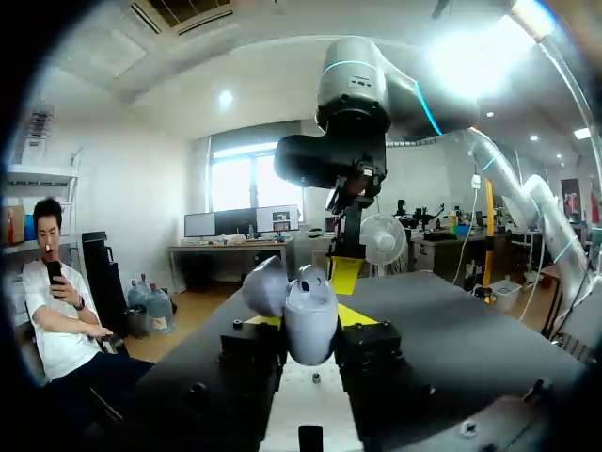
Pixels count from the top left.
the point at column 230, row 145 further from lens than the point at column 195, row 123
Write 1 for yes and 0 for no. 1
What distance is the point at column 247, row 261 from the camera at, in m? 2.88
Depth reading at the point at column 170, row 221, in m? 2.41
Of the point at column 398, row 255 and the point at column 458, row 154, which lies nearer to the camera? point at column 398, row 255
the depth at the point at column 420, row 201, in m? 2.58
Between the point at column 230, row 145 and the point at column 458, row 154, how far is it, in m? 3.81
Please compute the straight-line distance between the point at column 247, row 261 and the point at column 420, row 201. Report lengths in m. 2.75
